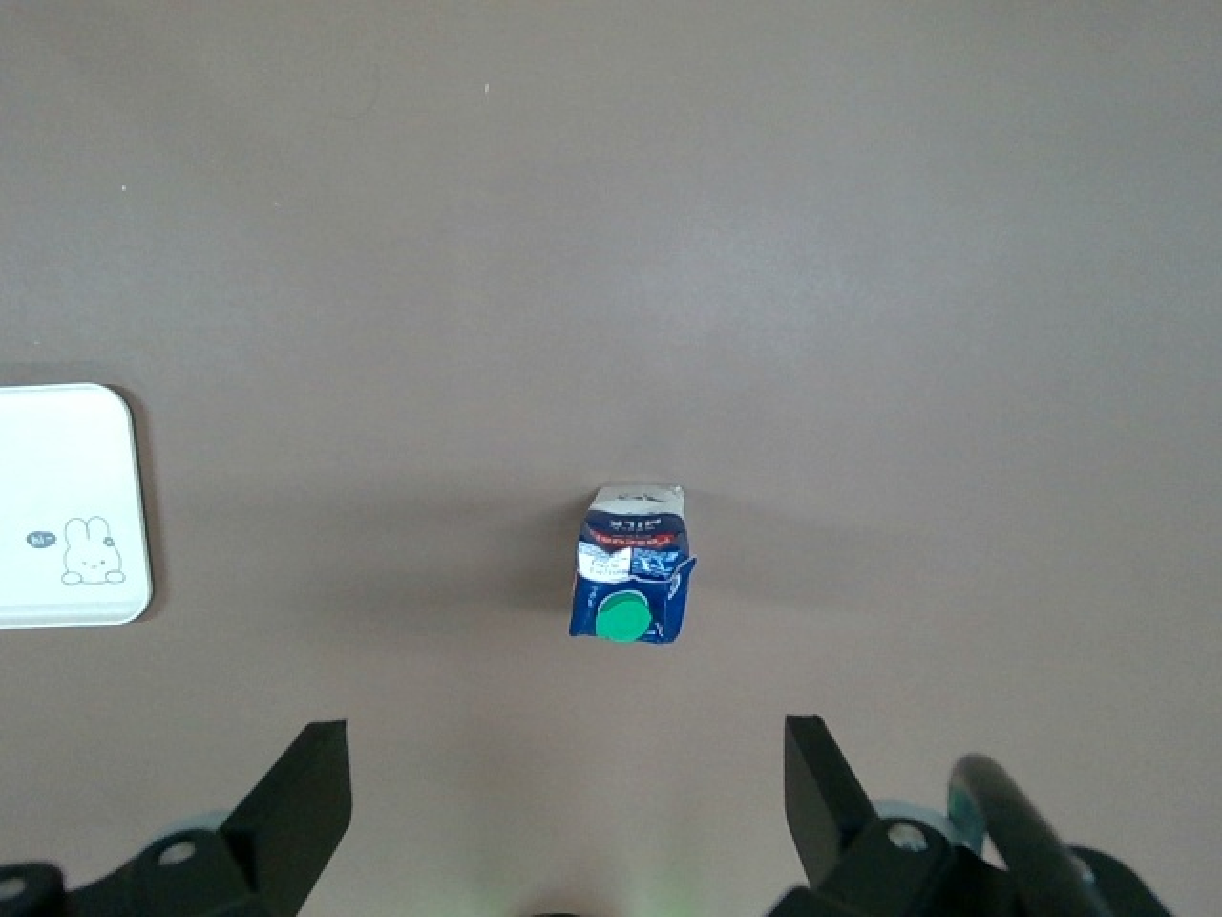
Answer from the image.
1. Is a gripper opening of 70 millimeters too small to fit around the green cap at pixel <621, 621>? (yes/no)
No.
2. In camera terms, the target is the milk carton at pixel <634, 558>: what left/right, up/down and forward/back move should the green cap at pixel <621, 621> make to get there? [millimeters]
8 right, 39 up and 4 back
